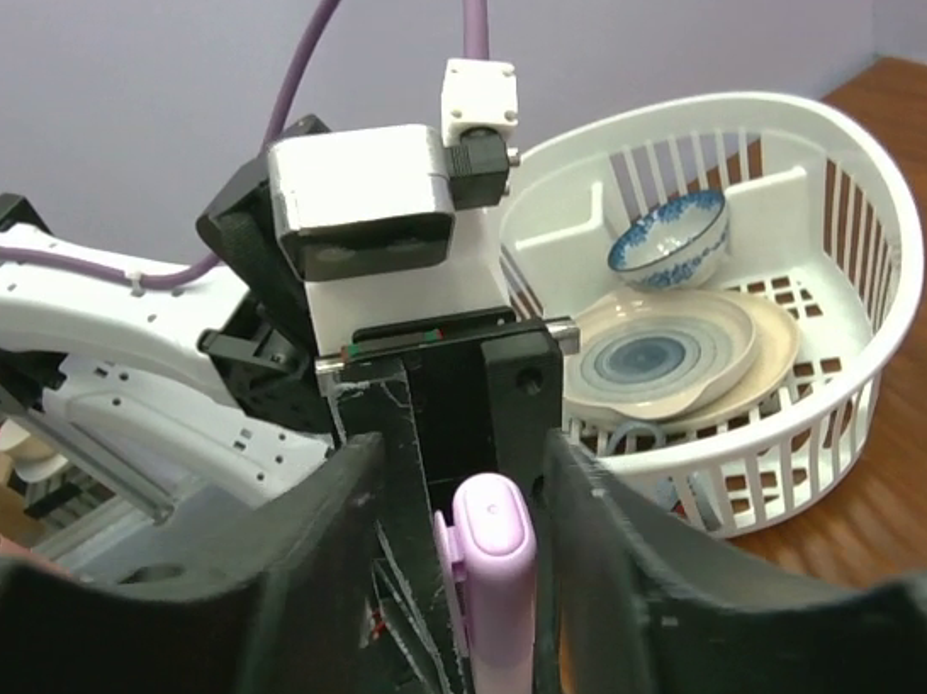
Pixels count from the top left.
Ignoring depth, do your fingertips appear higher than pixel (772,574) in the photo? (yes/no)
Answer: yes
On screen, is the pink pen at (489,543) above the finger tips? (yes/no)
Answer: no
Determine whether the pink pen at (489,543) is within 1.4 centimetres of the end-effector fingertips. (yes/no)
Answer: no
